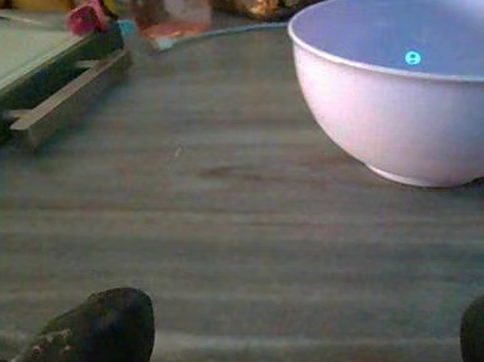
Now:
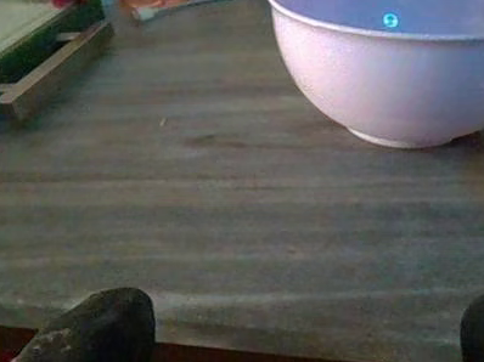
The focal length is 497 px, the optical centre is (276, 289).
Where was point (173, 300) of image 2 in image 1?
[182, 341]
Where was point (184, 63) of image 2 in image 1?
[200, 93]
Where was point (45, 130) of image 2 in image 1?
[58, 157]
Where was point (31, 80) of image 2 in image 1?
[47, 107]
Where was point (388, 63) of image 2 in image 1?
[410, 102]
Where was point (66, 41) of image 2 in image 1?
[84, 69]
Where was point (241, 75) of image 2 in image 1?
[258, 107]
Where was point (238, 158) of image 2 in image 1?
[254, 192]
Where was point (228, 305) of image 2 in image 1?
[239, 349]
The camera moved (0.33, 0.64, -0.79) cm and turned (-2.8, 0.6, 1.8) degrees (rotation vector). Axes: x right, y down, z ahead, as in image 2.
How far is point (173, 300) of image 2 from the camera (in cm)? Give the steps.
Match in image 1: (182, 341)
Lens distortion: small
Without the rotation = (182, 341) rotated by (2.8, -0.6, -1.8) degrees = (178, 320)
Parallax in y = 320 − 300 = 20 px
Pixels from centre = 320 − 289 = 31 px
Depth = (focal length × move down − pixels from centre × move ahead) ÷ parallax = (497 × 0.64 − 31 × (-0.79)) ÷ 20 = (318.08 − (-24.49)) ÷ 20 = 342.57 ÷ 20 = 17.1 cm
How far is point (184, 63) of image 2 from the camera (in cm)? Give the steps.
Match in image 1: (200, 93)
Lens distortion: small
Without the rotation = (200, 93) rotated by (2.8, -0.6, -1.8) degrees = (186, 67)
Parallax in y = 67 − 63 = 4 px, too small to triangulate
Depth ≈ 32.0 cm
